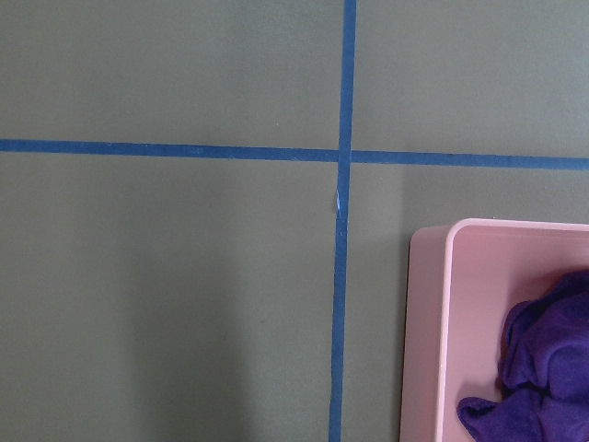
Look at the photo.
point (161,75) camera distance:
13.5 inches
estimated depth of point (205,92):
13.5 inches
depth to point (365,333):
13.9 inches
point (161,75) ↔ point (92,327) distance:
8.3 inches
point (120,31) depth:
13.4 inches
